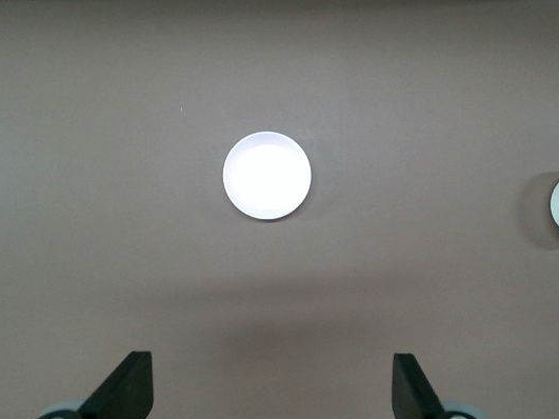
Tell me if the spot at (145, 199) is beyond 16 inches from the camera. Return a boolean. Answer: True
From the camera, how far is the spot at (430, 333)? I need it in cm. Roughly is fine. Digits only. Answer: 60
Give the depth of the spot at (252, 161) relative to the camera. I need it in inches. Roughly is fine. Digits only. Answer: 24
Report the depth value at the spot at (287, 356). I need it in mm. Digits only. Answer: 603
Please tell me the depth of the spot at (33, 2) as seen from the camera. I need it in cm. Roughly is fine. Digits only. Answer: 60
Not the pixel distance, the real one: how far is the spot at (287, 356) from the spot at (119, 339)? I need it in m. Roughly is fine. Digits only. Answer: 0.25
